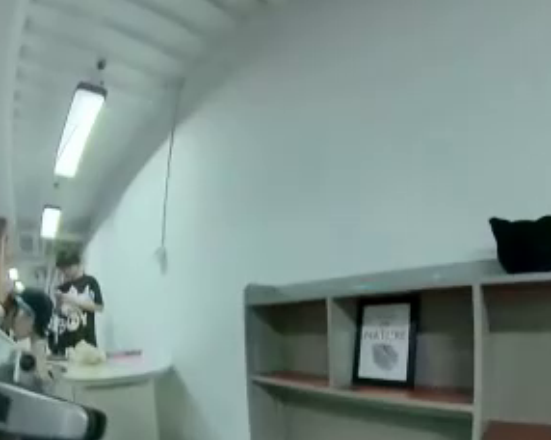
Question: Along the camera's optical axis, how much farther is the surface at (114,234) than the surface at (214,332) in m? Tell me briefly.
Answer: Roughly 1.604 metres.

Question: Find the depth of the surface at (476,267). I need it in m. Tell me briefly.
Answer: Estimated at 0.502 metres.

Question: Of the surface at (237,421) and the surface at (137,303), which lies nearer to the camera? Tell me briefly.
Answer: The surface at (237,421) is closer to the camera.

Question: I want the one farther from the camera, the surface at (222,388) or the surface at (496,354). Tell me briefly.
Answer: The surface at (222,388) is further.

